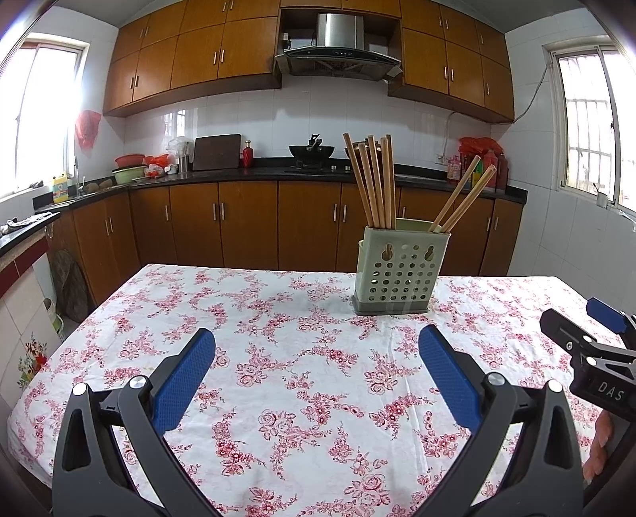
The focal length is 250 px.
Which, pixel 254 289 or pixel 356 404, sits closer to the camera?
pixel 356 404

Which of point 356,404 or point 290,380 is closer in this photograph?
point 356,404

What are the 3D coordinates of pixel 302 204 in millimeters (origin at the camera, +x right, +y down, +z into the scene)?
(-89, -322, 1432)

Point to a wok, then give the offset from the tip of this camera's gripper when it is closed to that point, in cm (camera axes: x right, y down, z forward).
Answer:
(312, 151), offset (-2.9, -71.0, 132.0)

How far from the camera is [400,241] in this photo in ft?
1.05

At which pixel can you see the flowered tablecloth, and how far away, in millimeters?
[278, 358], 278 millimeters

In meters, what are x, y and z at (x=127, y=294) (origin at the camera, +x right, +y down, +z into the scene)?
(-0.358, 0.067, 0.356)

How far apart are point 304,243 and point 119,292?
1.22 m

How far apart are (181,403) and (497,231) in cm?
204.1

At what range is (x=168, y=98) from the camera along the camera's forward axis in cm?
140.1

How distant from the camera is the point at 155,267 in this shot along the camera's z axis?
47.5cm

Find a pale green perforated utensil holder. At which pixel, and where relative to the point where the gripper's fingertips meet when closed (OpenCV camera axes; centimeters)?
[400,271], offset (12.1, -1.7, 21.3)

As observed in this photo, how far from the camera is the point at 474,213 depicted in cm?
145.9

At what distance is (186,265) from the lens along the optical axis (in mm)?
1560

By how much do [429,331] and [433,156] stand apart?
2.18 meters

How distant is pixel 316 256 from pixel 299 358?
1291mm

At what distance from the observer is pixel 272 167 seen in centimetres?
175.1

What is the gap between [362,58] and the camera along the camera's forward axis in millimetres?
1185

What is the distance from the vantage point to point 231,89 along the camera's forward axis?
151.1cm
